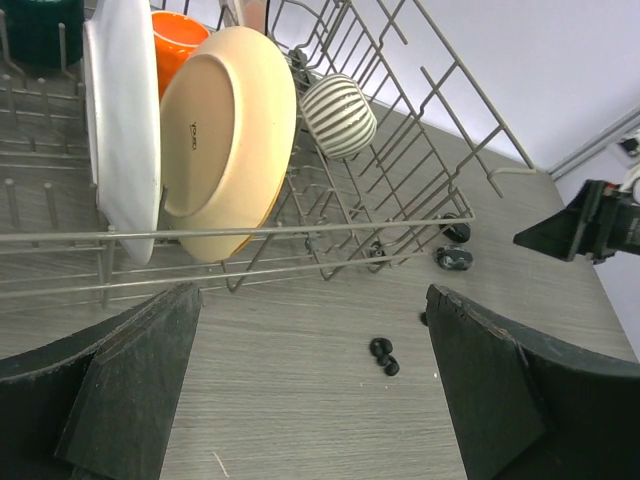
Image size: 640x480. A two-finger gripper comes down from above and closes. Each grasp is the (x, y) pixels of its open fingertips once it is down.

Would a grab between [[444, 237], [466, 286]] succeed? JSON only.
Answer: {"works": true}

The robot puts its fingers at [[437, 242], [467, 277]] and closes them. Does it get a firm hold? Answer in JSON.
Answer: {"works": true}

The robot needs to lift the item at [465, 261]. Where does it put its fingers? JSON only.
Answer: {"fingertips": [[438, 242], [456, 280]]}

